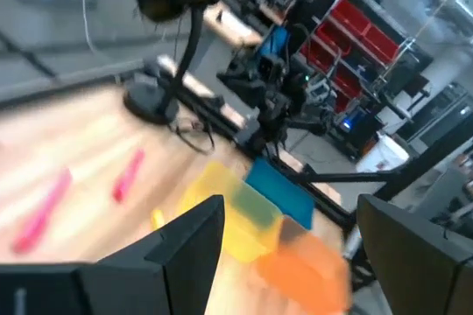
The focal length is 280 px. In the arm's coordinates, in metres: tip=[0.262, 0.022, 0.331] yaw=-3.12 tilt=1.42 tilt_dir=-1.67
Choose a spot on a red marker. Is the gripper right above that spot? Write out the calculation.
Red marker: pixel (123, 184)
Going straight down, the gripper lands: below the image
Gap right in the image ≈ -0.077 m
Gap up in the image ≈ 0.302 m
Image right, in the arm's axes = (cos(yaw), sin(yaw)) = (cos(-3.12), sin(-3.12)) = (-1.000, -0.022)
Image up, in the arm's axes = (-sin(yaw), cos(yaw)) = (0.022, -1.000)
Move = gap right × image right + gap up × image up = -0.077 × (-1.000, -0.022) + 0.302 × (0.022, -1.000) = (0.084, -0.300) m
New position = tip + move = (0.262, 0.022) + (0.084, -0.300) = (0.346, -0.278) m
Distance to move = √(0.084² + (-0.300)²) = 0.312 m
Lined up (within 0.02 m)? 0.312 ≥ 0.02, so no
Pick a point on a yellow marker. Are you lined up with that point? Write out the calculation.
Yellow marker: pixel (157, 215)
Going straight down, the gripper lands: below the image
Gap right in the image ≈ -0.004 m
Gap up in the image ≈ 0.275 m
Image right, in the arm's axes = (cos(yaw), sin(yaw)) = (cos(-3.12), sin(-3.12)) = (-1.000, -0.022)
Image up, in the arm's axes = (-sin(yaw), cos(yaw)) = (0.022, -1.000)
Move = gap right × image right + gap up × image up = -0.004 × (-1.000, -0.022) + 0.275 × (0.022, -1.000) = (0.010, -0.275) m
New position = tip + move = (0.262, 0.022) + (0.010, -0.275) = (0.272, -0.253) m
Distance to move = √(0.010² + (-0.275)²) = 0.275 m
Lined up (within 0.02 m)? 0.275 ≥ 0.02, so no
